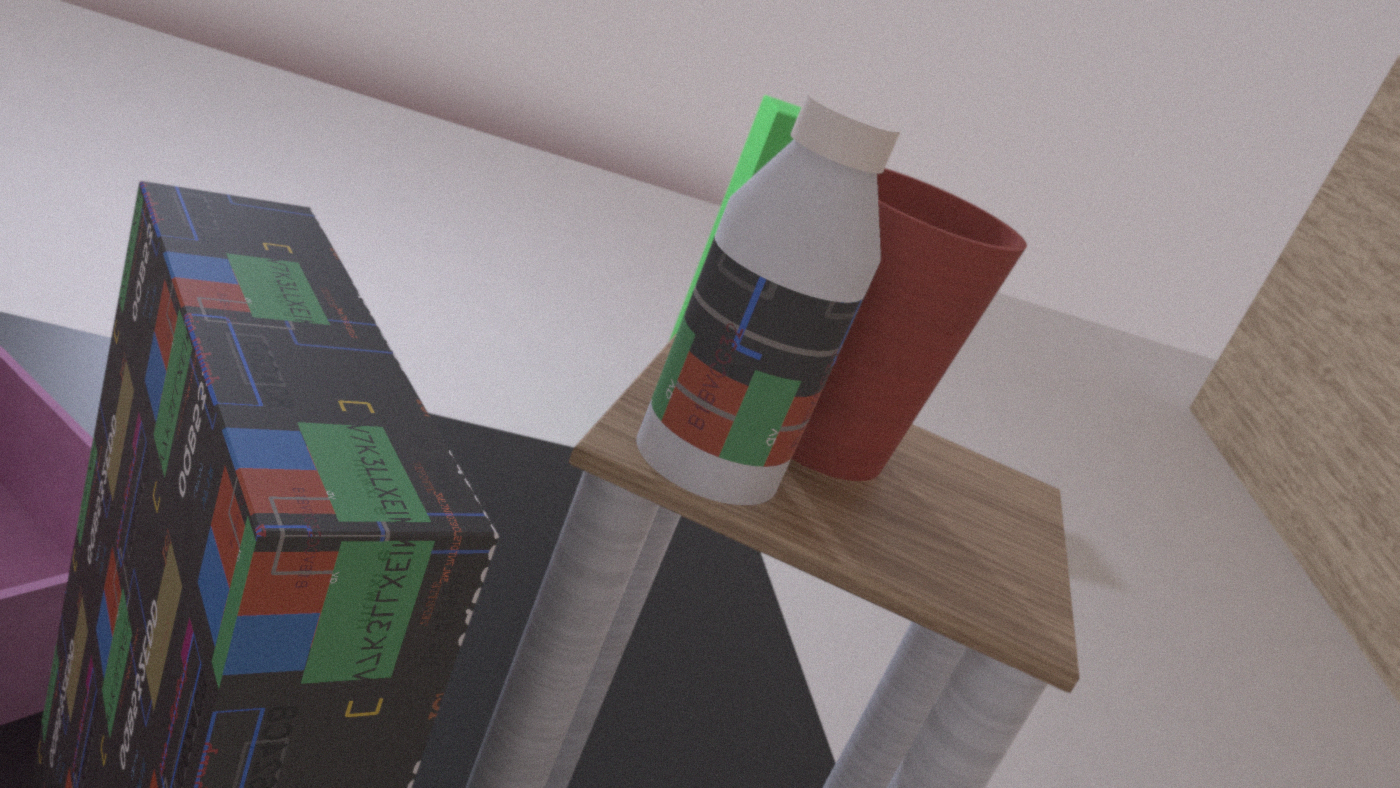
The vector from the bottle at 771,308 to the cup at 906,323 has a length of 63 mm.
In camera coordinates, the cup at 906,323 has a depth of 399 mm.
From the look of it, the spot at pixel 866,686 is 2400 mm from the camera.
The real-world distance between the spot at pixel 919,735 and the spot at pixel 30,562 is approximately 484 mm.
The camera is separated from the bottle at 771,308 by 357 mm.
As the crow flies, the spot at pixel 745,560 to the spot at pixel 269,593 is 657 mm.
The spot at pixel 745,560 is at a depth of 906 mm.
Looking through the camera, the spot at pixel 809,655 is about 2425 mm away.
